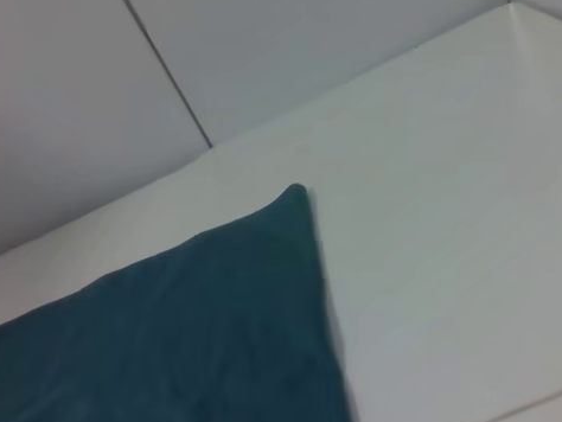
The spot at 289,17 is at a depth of 32.4 inches.
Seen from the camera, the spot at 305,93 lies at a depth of 34.3 inches.
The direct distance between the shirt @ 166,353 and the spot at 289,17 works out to 17.7 inches.
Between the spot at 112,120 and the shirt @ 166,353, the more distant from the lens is the spot at 112,120.
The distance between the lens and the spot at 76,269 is 30.2 inches.
